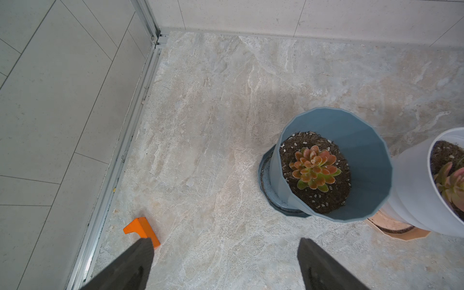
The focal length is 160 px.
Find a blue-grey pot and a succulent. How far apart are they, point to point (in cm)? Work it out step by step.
Blue-grey pot: pixel (334, 123), depth ≈ 24.2 cm
Succulent: pixel (316, 172), depth ≈ 22.2 cm
Gap across the image ≈ 7.7 cm
Depth gap = 24.2 - 22.2 = 2.0 cm
Distance = √(gap across the image² + depth gap²) = √(7.7² + 2.0²) = 8.0 cm
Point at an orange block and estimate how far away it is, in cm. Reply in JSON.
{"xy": [139, 226], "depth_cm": 28.0}
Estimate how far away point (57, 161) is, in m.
0.29
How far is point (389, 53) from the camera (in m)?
0.40
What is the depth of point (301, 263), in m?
0.09
